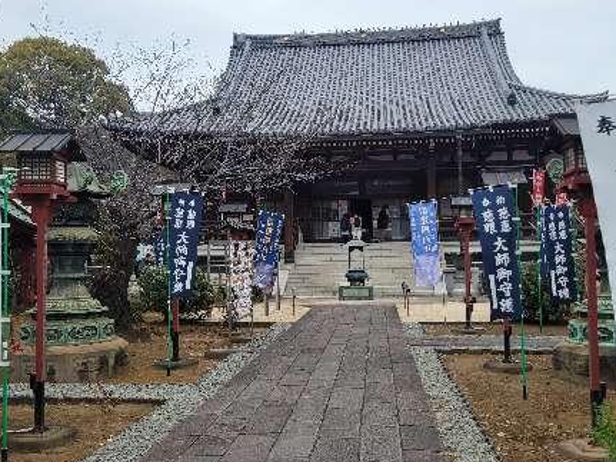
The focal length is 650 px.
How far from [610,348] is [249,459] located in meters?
5.19

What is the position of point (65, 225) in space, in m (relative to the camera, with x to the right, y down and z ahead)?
(-3.40, -0.08, 9.12)

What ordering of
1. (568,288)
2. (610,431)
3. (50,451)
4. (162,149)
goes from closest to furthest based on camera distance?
(610,431) < (50,451) < (568,288) < (162,149)

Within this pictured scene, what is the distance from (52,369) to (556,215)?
28.1 feet

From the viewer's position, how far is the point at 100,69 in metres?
32.0

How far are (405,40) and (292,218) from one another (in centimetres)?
1279

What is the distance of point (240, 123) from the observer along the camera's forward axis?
23.2 metres

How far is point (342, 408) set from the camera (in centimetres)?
699

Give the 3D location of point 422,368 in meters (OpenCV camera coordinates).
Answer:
(1.62, 1.94, 9.27)

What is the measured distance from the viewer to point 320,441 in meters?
5.76

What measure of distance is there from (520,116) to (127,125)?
1447cm

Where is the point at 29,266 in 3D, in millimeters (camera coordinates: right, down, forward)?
(-7463, 951, 17487)

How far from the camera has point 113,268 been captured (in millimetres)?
12625

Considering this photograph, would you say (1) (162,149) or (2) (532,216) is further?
(2) (532,216)

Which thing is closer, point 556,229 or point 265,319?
point 556,229

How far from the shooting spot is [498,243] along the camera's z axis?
8749 mm

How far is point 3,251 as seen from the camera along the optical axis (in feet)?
17.5

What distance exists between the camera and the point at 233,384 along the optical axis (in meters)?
8.35

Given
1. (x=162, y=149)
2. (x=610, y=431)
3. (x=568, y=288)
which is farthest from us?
(x=162, y=149)

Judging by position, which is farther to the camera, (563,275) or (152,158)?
(152,158)

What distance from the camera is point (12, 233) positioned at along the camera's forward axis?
16.7 meters

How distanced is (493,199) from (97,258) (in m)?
8.13

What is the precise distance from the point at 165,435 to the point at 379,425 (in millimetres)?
2005
